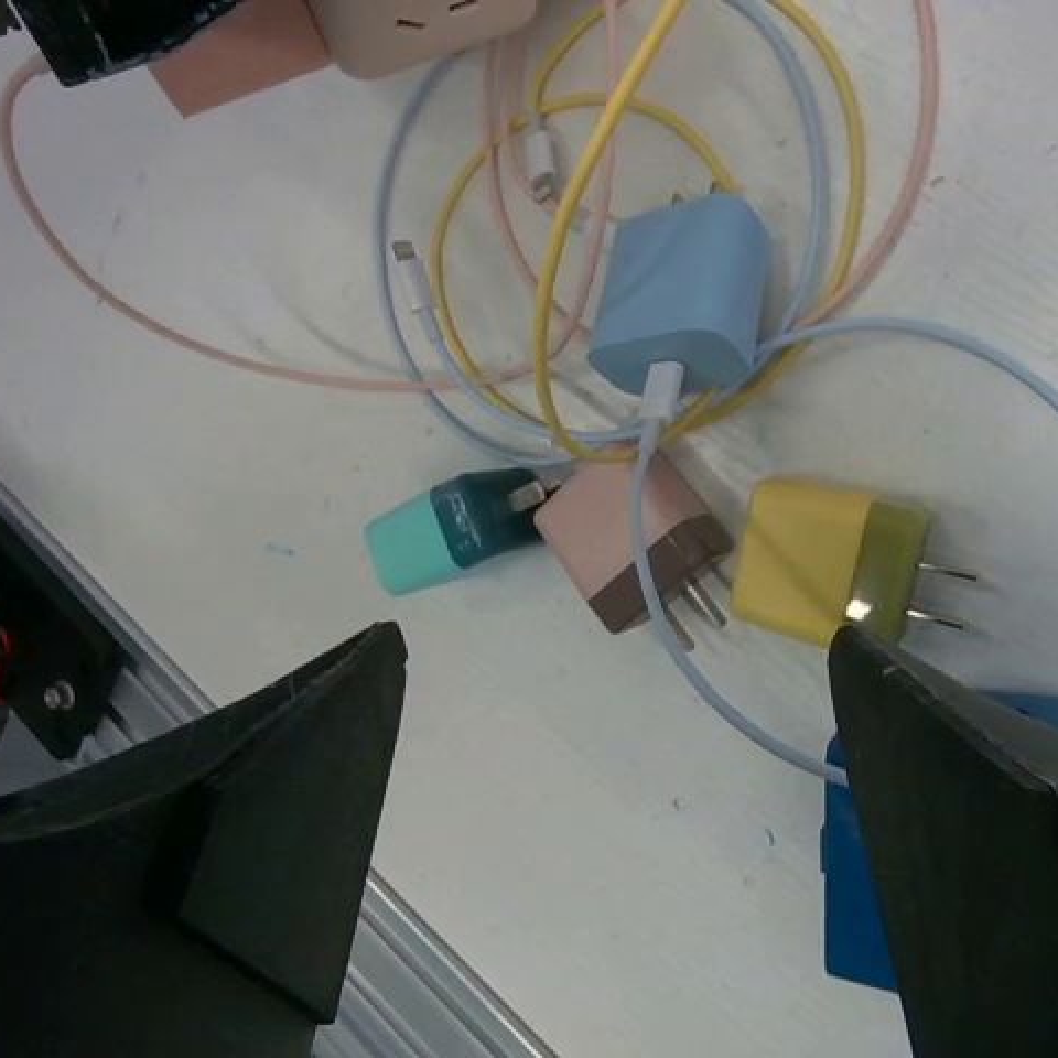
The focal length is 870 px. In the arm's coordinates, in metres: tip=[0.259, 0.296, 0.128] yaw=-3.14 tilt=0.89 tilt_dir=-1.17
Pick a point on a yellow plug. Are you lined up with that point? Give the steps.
Yellow plug: pixel (829, 556)
Where the gripper would land if it went straight down: (766, 586)
Offset right in the picture ≈ 0.017 m
Offset up in the picture ≈ 0.008 m
Picture right, in the arm's axes = (cos(yaw), sin(yaw)) = (cos(-3.14), sin(-3.14)) = (-1.000, -0.002)
Picture up, in the arm's axes = (-sin(yaw), cos(yaw)) = (0.002, -1.000)
Move = offset right × picture right + offset up × picture up = 0.017 × (-1.000, -0.002) + 0.008 × (0.002, -1.000) = (-0.017, -0.008) m
Target = tip + move = (0.259, 0.296) + (-0.017, -0.008) = (0.242, 0.288) m
Distance to move = √((-0.017)² + (-0.008)²) = 0.019 m
Lined up (within 0.02 m)? 0.019 < 0.02, so yes
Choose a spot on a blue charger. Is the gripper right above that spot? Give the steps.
Blue charger: pixel (854, 935)
Where the gripper would land if it went straight down: (766, 586)
Offset right in the picture ≈ 0.031 m
Offset up in the picture ≈ -0.077 m
Picture right, in the arm's axes = (cos(yaw), sin(yaw)) = (cos(-3.14), sin(-3.14)) = (-1.000, -0.002)
Picture up, in the arm's axes = (-sin(yaw), cos(yaw)) = (0.002, -1.000)
Move = offset right × picture right + offset up × picture up = 0.031 × (-1.000, -0.002) + (-0.077) × (0.002, -1.000) = (-0.031, 0.077) m
Target = tip + move = (0.259, 0.296) + (-0.031, 0.077) = (0.228, 0.373) m
Distance to move = √((-0.031)² + 0.077²) = 0.083 m
Lined up (within 0.02 m)? 0.083 ≥ 0.02, so no
